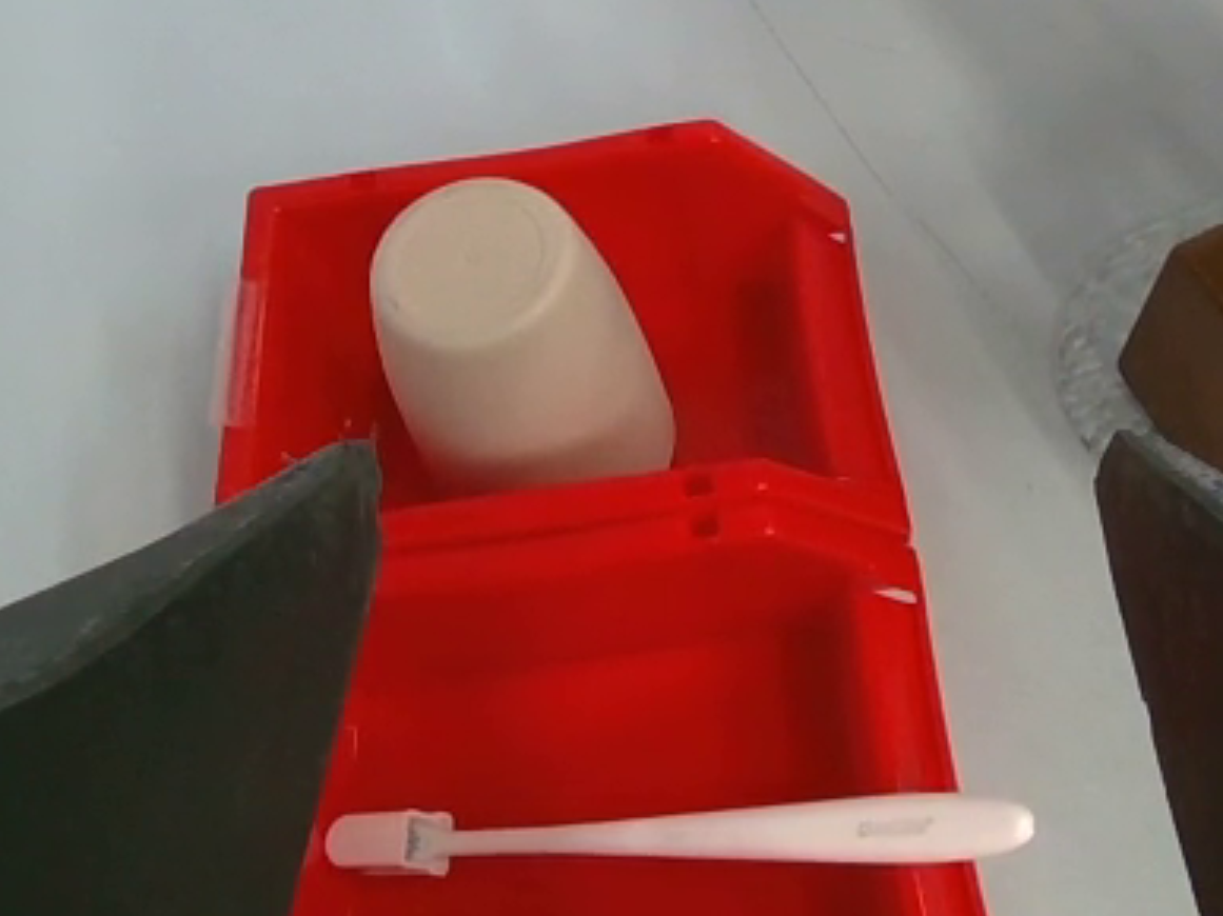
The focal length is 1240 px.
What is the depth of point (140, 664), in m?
0.091
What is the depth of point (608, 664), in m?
0.362
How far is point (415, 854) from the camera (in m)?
0.325
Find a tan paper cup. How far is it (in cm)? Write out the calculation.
Location: (519, 336)
Endpoints: (393, 387), (627, 300)
Size in the image = sqrt((627 - 393)^2 + (387 - 300)^2) = 250 px
Actual size ≈ 7.0 cm
Depth = focal length * actual size / size in the image = 1240 * 7.0 / 250 = 34.7 cm
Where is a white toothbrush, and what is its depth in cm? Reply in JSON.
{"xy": [681, 835], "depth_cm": 29.6}
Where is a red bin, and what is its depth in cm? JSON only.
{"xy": [529, 162], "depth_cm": 38.2}
